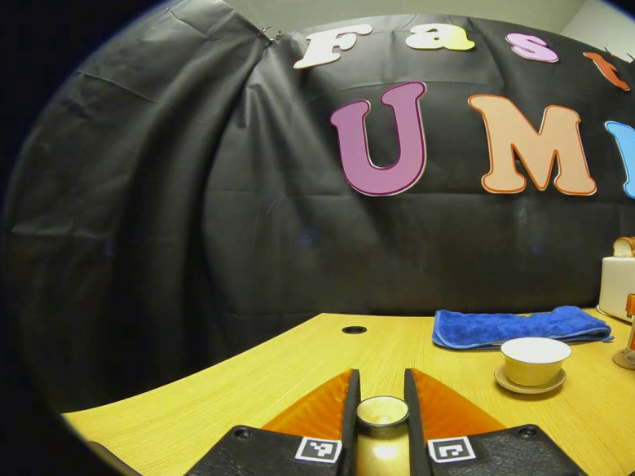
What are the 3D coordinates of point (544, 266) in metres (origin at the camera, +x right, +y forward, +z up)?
(0.534, 0.446, -0.070)

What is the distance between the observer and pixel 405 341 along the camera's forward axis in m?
0.43

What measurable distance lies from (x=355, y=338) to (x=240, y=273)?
0.35 m

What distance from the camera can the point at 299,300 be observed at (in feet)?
2.32

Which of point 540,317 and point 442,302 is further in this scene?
point 442,302

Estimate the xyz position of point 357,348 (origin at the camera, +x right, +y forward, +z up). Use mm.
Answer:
(62, 413, -218)

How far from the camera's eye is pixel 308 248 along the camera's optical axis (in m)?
0.70

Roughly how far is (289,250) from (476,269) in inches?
19.16

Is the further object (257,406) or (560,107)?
(560,107)

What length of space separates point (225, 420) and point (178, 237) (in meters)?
0.49

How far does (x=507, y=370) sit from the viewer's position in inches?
7.80

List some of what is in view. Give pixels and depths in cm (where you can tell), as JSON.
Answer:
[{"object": "coaster", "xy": [633, 360]}, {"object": "white teacup", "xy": [535, 358], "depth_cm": 17.0}, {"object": "teacup lid", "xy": [384, 413], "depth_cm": 9.0}, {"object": "folded blue towel", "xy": [513, 325], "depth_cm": 33.2}]

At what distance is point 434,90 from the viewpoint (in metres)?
0.56

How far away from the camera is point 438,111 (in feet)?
1.81

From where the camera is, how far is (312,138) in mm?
721

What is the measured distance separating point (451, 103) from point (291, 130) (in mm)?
464

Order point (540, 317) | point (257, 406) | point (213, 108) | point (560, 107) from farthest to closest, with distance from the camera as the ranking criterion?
point (213, 108) > point (560, 107) > point (540, 317) > point (257, 406)

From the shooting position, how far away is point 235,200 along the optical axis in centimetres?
65.8
